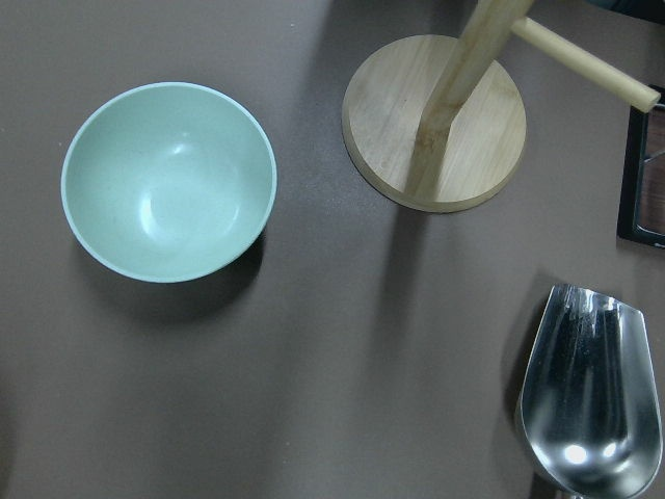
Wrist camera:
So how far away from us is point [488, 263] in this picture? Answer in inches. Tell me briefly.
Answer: It's about 14.5 inches away.
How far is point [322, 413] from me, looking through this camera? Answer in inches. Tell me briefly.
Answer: The camera is 13.2 inches from point [322, 413].
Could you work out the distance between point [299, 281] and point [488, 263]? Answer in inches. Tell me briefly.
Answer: Roughly 5.7 inches in a straight line.
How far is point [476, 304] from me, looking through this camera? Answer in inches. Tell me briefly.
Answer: Around 14.3 inches.
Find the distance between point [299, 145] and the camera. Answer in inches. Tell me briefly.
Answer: Maybe 14.9 inches.
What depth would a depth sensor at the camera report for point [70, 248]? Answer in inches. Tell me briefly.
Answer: About 13.7 inches from the camera.
